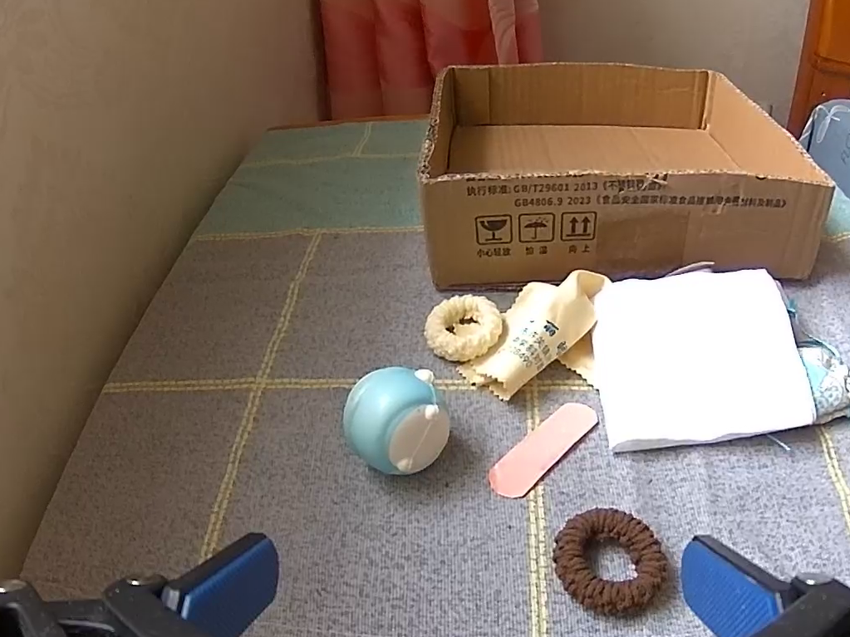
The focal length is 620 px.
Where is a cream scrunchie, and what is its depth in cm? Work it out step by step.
Pixel: (462, 328)
Edge pixels: (426, 340), (500, 315)
Apparent span = √((500 - 426)² + (340 - 315)²) = 78 px
Physical span ≈ 4.2 cm
Depth = focal length × physical span / apparent span = 620 × 4.2 / 78 = 33.4 cm
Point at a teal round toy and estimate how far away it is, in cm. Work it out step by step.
Pixel: (397, 425)
Edge pixels: (396, 367), (396, 474)
Apparent span = 474 - 367 = 107 px
Physical span ≈ 4.6 cm
Depth = focal length × physical span / apparent span = 620 × 4.6 / 107 = 26.7 cm
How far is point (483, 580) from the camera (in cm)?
24.4
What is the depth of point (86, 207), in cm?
32.1
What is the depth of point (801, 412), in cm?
27.2
